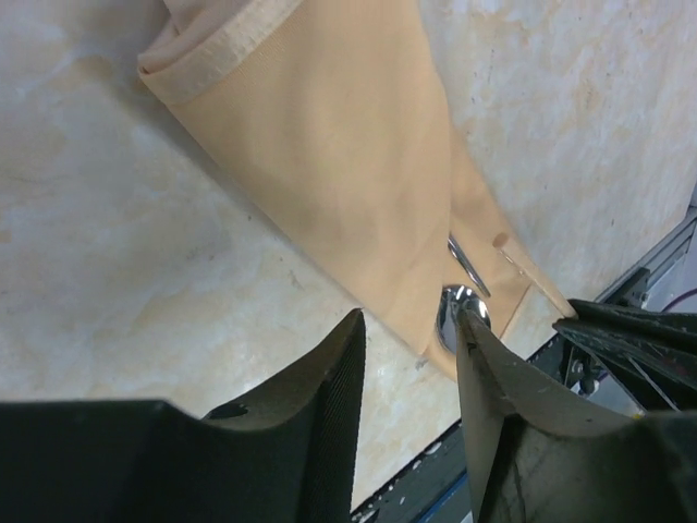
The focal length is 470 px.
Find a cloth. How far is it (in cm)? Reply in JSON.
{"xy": [300, 89], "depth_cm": 12.4}
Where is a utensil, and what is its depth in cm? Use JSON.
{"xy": [482, 288], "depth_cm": 27.1}
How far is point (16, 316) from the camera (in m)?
0.12
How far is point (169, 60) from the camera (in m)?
0.10
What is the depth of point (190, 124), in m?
0.12
